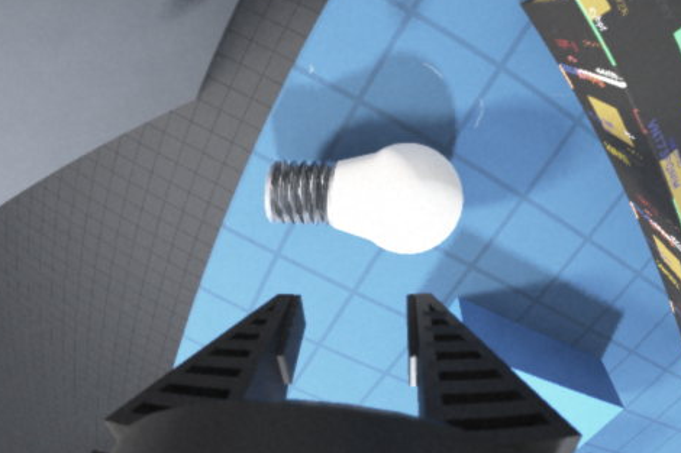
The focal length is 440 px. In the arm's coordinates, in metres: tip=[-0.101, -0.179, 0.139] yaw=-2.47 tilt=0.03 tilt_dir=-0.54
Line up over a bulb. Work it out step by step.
Bulb: at (371, 196)
Where the gripper would land: (365, 236)
Offset right in the picture ≈ 0.004 m
Offset up in the picture ≈ 0.019 m
Picture right, in the arm's axes = (cos(yaw), sin(yaw)) = (cos(-2.47), sin(-2.47)) = (-0.783, -0.622)
Picture up, in the arm's axes = (-sin(yaw), cos(yaw)) = (0.622, -0.783)
Move = offset right × picture right + offset up × picture up = 0.004 × (-0.783, -0.622) + 0.019 × (0.622, -0.783) = (0.009, -0.017) m
Target = tip + move = (-0.101, -0.179) + (0.009, -0.017) = (-0.092, -0.196) m
Distance to move = √(0.009² + (-0.017)²) = 0.019 m
Lined up to begin with (within 0.02 m)? 0.019 < 0.02, so yes
